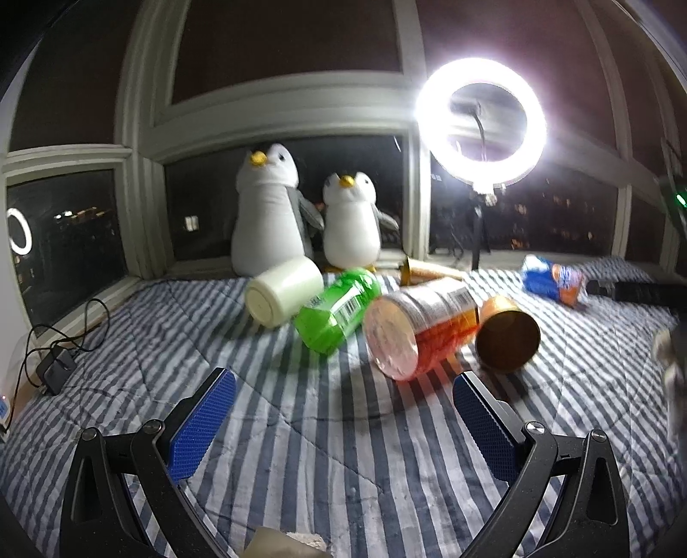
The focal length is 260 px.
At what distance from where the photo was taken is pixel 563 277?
1.142 feet

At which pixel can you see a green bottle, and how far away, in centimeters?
[339, 309], 27.8 centimeters

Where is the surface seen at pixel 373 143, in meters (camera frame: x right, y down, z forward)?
(0.068, -0.352, 0.551)

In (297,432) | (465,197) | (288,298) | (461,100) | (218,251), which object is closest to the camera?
(297,432)

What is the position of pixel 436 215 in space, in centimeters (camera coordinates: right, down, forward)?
(22.7, -19.0, 60.6)

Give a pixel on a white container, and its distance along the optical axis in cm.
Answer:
(284, 292), 33.0 cm

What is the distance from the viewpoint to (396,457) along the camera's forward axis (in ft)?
0.543

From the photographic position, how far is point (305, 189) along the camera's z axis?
0.592 m

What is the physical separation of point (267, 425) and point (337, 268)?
1.346 ft

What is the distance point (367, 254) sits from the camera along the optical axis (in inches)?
21.22

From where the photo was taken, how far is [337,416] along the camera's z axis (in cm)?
20.8

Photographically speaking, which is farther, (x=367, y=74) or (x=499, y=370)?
(x=367, y=74)

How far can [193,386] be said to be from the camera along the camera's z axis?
23.2cm

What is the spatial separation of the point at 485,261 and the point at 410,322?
517 millimetres

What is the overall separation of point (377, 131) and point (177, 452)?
63.0 centimetres

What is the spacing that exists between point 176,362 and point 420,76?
0.706 meters

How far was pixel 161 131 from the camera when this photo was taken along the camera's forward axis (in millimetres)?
455

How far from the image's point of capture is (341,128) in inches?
19.74

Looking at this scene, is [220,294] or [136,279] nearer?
[220,294]
